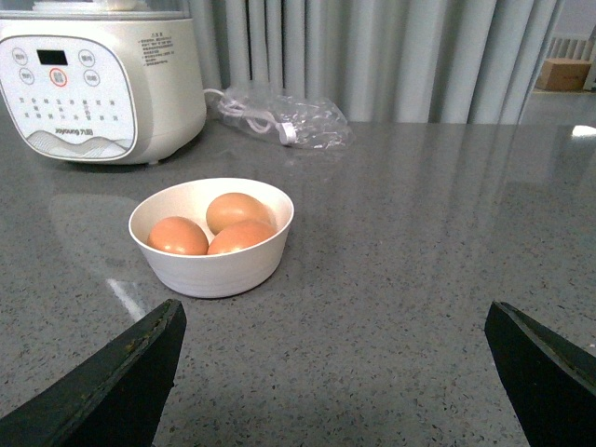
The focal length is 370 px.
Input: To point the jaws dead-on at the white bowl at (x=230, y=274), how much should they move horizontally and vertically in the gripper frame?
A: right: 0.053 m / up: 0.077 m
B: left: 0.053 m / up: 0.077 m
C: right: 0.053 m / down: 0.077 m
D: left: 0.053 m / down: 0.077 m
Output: D
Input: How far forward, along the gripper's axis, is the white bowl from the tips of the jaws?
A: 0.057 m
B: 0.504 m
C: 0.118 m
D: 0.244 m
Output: C
